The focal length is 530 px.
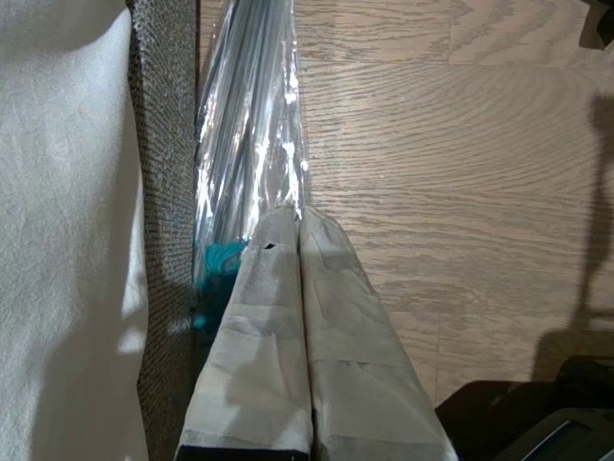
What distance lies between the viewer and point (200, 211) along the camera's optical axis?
50.9cm

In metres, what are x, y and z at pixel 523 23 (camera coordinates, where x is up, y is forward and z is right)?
(0.215, 0.588, 0.222)

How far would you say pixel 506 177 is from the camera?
589 mm

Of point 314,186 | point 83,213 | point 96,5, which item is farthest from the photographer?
point 314,186

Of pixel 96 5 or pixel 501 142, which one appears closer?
pixel 96 5

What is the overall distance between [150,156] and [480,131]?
0.415 m

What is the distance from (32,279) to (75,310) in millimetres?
25

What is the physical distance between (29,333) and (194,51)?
1.178 ft

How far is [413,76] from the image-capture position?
0.580 m

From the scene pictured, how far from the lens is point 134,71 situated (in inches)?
9.87

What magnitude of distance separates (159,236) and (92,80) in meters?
0.130

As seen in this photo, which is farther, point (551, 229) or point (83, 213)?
point (551, 229)

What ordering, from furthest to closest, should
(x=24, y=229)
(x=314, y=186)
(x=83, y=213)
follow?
(x=314, y=186) → (x=83, y=213) → (x=24, y=229)

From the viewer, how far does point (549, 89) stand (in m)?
0.591

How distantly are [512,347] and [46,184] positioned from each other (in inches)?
21.95

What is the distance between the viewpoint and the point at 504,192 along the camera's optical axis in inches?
23.19

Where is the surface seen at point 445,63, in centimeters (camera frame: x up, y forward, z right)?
(17.4, 58.2, 14.2)

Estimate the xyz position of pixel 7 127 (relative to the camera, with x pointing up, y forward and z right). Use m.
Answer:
(0.025, 0.121, -0.072)

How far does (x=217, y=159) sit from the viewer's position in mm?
515

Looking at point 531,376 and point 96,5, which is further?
point 531,376

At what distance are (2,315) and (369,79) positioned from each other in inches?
20.30

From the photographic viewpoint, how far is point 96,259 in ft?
0.533

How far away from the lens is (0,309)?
0.109 metres
